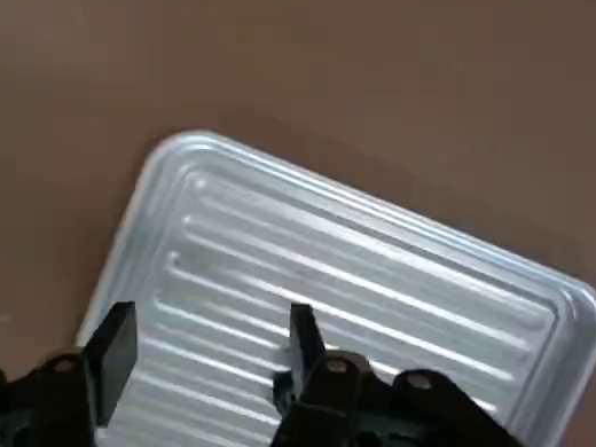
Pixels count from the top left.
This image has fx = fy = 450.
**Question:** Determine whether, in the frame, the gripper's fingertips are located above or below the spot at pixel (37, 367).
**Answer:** In the frame, the gripper's fingertips are above the spot at pixel (37, 367).

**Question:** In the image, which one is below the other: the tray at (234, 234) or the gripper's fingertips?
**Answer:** In the image, the gripper's fingertips are below the tray at (234, 234).

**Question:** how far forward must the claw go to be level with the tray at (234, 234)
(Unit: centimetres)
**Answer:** About 7.5 centimetres along the axis.

